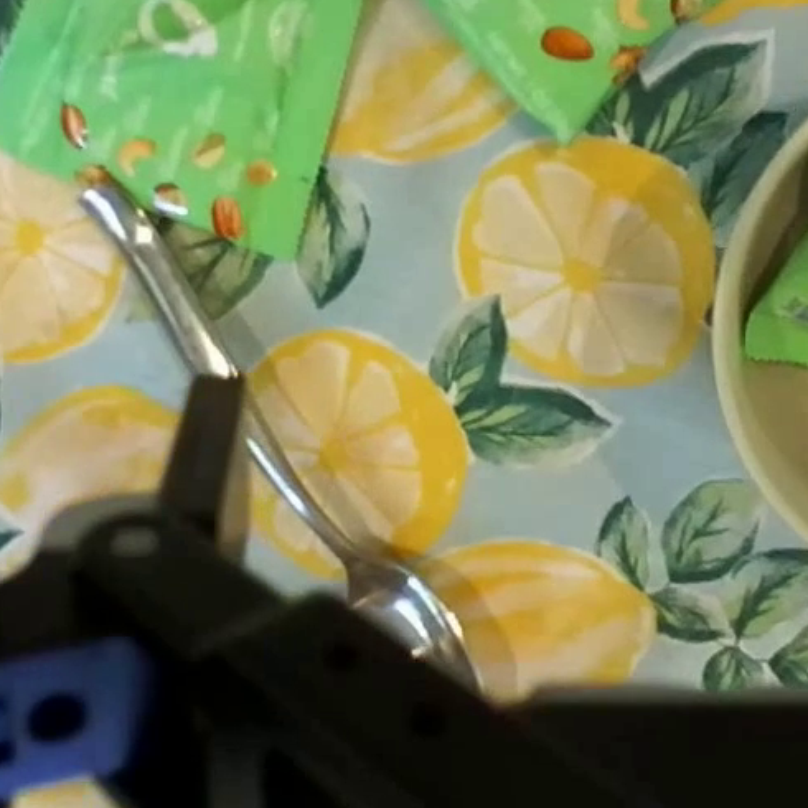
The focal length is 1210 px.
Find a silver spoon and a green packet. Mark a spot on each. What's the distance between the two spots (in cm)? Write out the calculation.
Silver spoon: pixel (393, 596), depth ≈ 38.1 cm
Green packet: pixel (173, 60), depth ≈ 34.3 cm
Difference across the image ≈ 17.4 cm
Depth difference = 38.1 - 34.3 = 3.8 cm
Straight-line distance = √(difference across the image² + depth difference²) = √(17.4² + 3.8²) = 17.8 cm
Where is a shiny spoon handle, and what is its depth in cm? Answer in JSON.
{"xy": [108, 203], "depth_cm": 37.0}
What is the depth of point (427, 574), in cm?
38.5
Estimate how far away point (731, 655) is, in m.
0.375
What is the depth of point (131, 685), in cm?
11.0
